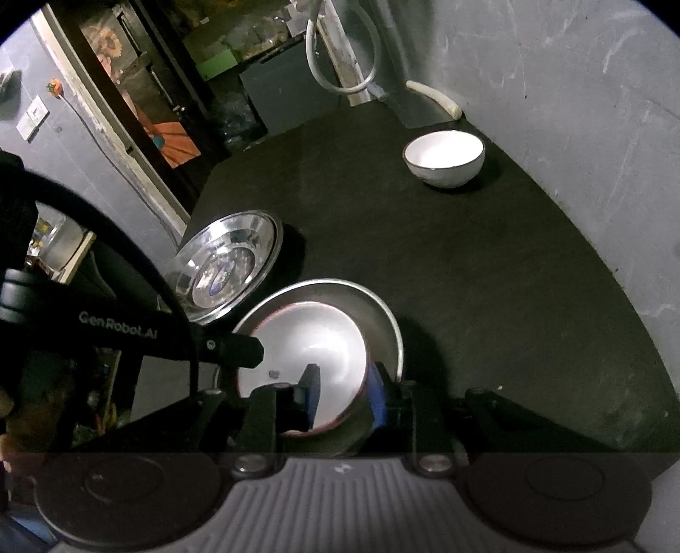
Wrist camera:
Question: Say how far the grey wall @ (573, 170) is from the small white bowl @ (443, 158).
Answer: I get 6.1 inches.

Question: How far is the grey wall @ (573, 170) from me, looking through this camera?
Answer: That's 8.2 inches.

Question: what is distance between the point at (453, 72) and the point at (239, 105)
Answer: 67.3 inches

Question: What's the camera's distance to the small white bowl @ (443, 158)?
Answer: I'd estimate 12.9 inches.

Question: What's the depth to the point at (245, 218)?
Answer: That's 14.2 inches.

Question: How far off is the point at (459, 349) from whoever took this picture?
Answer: The depth is 8.2 inches.

